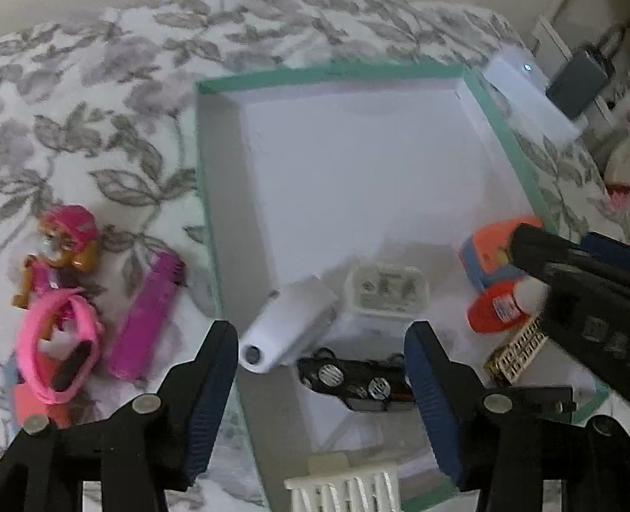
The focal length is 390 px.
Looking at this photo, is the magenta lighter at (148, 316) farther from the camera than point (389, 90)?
no
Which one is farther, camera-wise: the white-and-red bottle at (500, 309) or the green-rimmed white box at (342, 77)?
The green-rimmed white box, by depth.
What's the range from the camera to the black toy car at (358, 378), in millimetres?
185 mm from the camera.
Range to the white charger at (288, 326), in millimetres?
It's roughly 177 mm from the lens.
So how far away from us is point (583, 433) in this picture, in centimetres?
Estimated at 6.5 cm.
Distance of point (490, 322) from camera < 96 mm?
no
